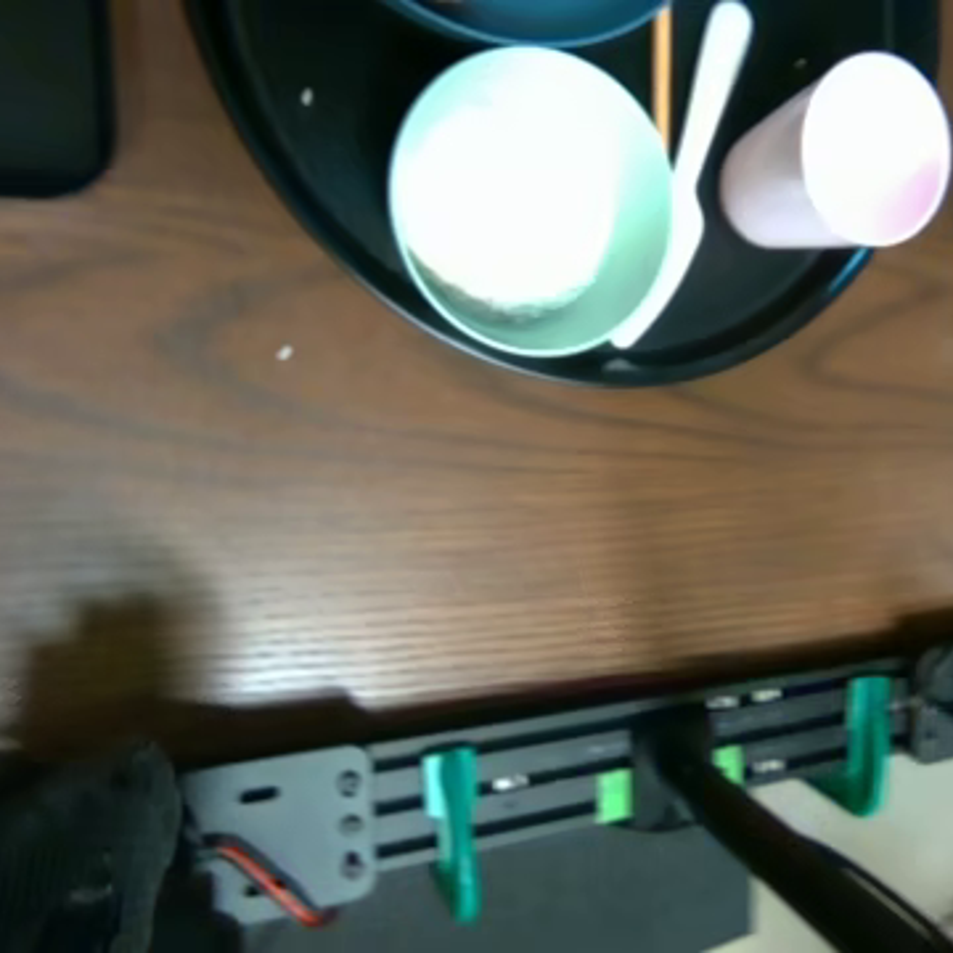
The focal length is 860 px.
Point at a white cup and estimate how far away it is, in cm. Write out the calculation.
Pixel: (832, 183)
Endpoints: (730, 155), (952, 146)
Size in the image = √((952 - 730)² + (155 - 146)²) = 222 px
Actual size ≈ 9.7 cm
Distance = focal length · actual size / size in the image = 860 · 9.7 / 222 = 37.6 cm
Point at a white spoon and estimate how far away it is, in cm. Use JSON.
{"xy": [716, 56], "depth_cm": 40.8}
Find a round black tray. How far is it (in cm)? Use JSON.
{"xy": [321, 64], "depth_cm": 34.5}
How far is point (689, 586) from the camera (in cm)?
44.3
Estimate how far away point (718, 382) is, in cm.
43.7
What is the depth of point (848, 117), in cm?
37.2
